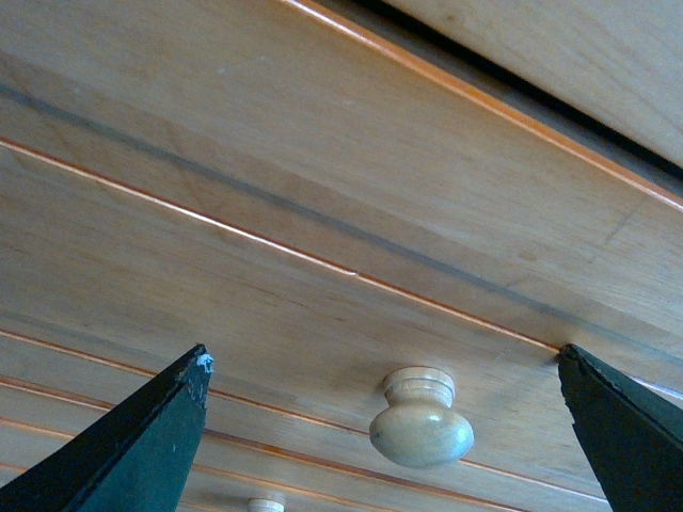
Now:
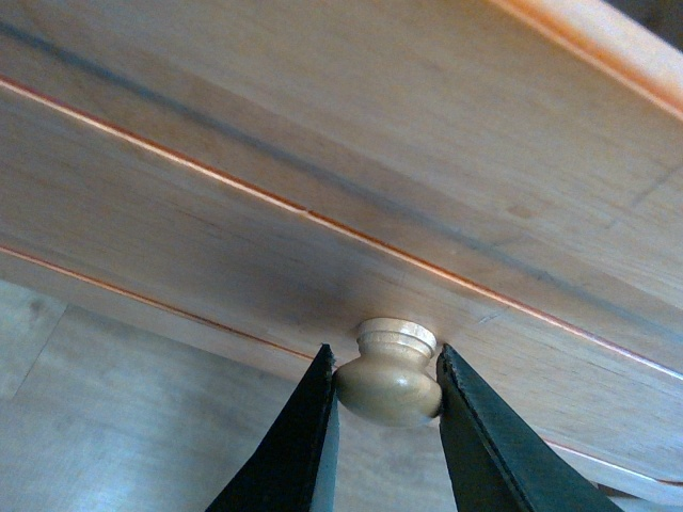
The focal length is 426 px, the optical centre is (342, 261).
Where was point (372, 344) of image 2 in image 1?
moved
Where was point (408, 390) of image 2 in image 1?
moved
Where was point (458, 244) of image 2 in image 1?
moved
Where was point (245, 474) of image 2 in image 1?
on the gripper
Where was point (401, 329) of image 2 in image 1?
moved
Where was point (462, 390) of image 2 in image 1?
on the gripper
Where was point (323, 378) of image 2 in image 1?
on the gripper
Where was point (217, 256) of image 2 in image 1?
moved
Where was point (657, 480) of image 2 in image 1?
out of view
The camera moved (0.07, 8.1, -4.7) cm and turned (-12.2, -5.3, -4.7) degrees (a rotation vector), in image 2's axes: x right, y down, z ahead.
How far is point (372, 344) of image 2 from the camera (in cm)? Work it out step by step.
In image 1: it moved, so can't triangulate
Estimated depth ≈ 8.8 cm
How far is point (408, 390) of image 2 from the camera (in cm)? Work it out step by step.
In image 1: it moved, so can't triangulate
Estimated depth ≈ 8.2 cm
